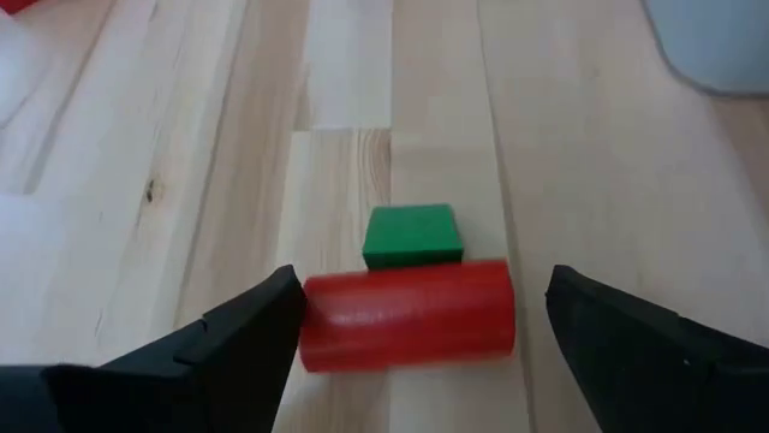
<question>Sideways distance, fingertips to the red block seen at <406, 315> in mm? Use signs: + is right.</question>
<answer>-5</answer>
<question>How far is the red block seen at <406, 315> from the tool's pointing line, up or down, in the wrist camera image in mm? Positive means down.</question>
<answer>9</answer>
<question>What's the depth of the red block seen at <406, 315> in this frame in mm?</question>
<answer>112</answer>
